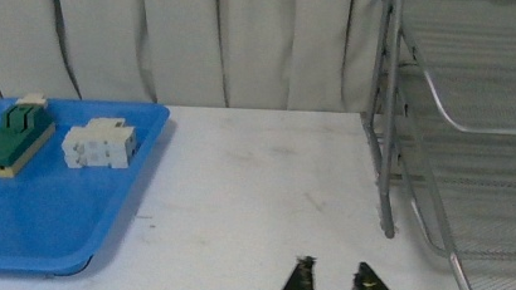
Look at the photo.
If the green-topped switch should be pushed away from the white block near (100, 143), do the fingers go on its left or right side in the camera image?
Right.
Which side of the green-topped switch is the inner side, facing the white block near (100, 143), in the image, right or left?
Right.
